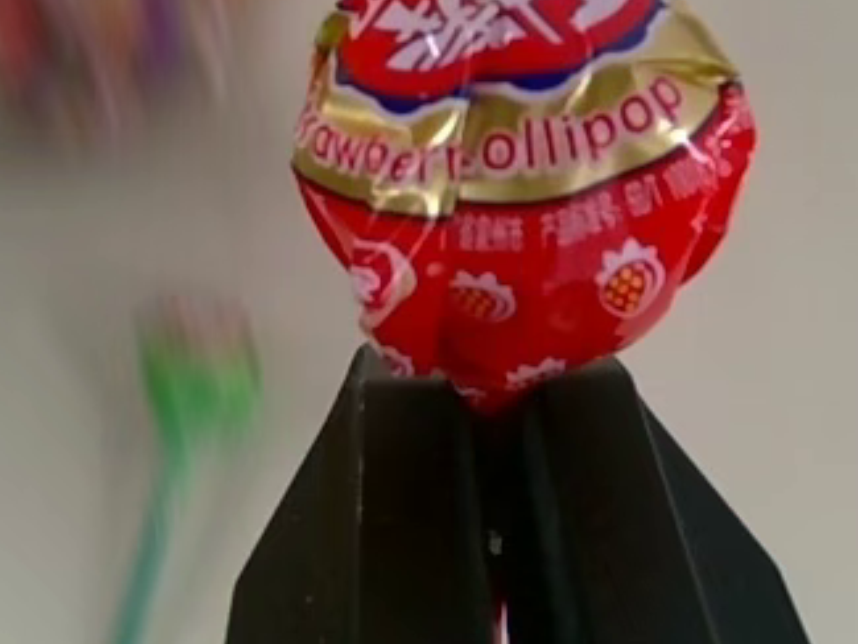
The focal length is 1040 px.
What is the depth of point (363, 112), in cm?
7.5
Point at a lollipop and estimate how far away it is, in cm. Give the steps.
Position in the image: (529, 133)
Opposite edges: (327, 241), (719, 50)
Size in pixels = sqrt((719 - 327)**2 + (241 - 50)**2) = 436 px
True size ~ 3.2 cm
Distance from the camera = focal length * true size / size in pixels = 1040 * 3.2 / 436 = 7.6 cm
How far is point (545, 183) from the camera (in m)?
0.071
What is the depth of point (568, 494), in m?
0.067
